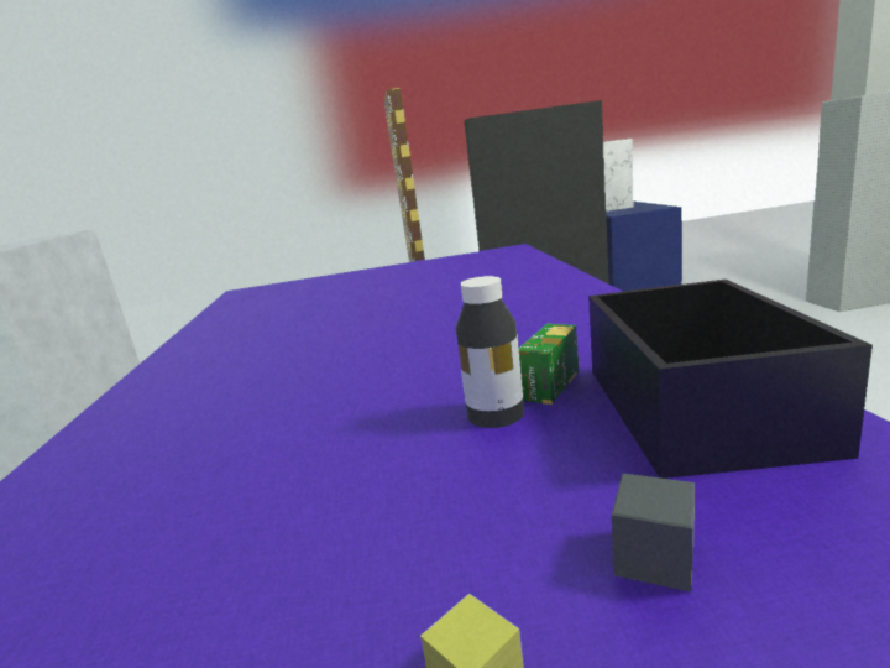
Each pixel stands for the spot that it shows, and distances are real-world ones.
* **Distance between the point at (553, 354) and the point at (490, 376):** 2.6 in
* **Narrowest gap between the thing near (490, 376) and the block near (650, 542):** 5.5 in
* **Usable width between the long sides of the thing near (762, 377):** 4.1 in
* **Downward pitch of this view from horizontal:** 18 degrees
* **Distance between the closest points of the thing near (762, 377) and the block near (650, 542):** 2.1 in
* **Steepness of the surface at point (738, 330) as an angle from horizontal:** 90 degrees
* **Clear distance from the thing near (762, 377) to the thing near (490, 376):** 2.8 in
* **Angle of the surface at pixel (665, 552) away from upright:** 0 degrees
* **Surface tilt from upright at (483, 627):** 90 degrees
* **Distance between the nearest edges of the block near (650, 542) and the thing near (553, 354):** 6.2 in
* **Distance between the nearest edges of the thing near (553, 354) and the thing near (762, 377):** 0.5 in
